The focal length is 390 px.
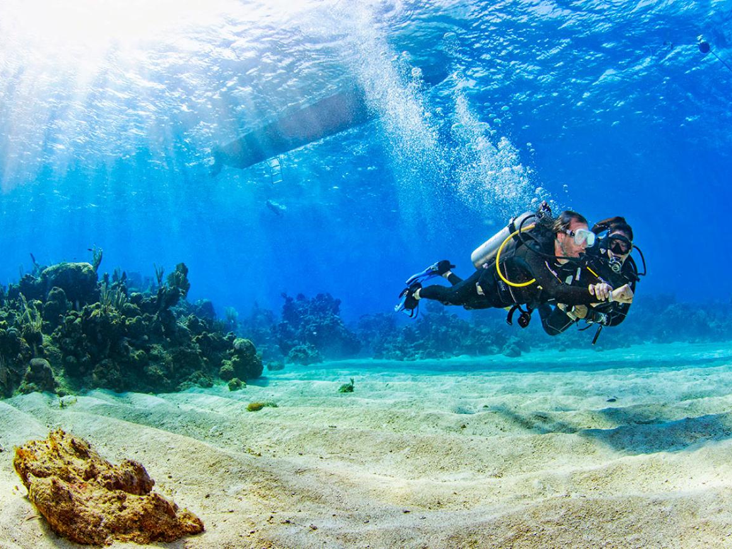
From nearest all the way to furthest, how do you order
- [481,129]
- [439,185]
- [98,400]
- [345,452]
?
[345,452] → [98,400] → [481,129] → [439,185]

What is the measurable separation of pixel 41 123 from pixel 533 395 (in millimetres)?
28854

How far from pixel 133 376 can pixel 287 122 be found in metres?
16.6

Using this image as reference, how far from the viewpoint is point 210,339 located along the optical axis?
913 centimetres

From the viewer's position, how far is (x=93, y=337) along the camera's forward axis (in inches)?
296

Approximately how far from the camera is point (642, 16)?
16.7 metres

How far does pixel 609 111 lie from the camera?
24.9m

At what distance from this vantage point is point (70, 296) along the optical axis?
956 centimetres

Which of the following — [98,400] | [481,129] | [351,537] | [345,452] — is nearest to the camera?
[351,537]

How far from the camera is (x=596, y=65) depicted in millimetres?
20019

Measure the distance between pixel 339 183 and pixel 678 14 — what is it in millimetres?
25176

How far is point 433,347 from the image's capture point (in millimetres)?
18878

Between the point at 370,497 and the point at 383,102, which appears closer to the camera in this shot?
the point at 370,497

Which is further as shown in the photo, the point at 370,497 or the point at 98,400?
the point at 98,400

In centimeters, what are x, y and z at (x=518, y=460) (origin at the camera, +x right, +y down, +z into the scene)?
(138, 168, 354)

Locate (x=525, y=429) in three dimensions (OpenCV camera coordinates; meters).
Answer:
(1.81, 1.75, 4.42)

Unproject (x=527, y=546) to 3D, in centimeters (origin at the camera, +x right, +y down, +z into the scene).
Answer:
(82, 138, 199)

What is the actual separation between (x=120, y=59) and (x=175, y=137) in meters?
7.49

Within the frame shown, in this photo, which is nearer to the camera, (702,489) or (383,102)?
(702,489)

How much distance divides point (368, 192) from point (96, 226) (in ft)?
130

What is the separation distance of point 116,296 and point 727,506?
10.3 meters

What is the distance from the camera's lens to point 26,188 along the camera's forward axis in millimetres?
34233

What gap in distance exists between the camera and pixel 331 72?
18.3 metres
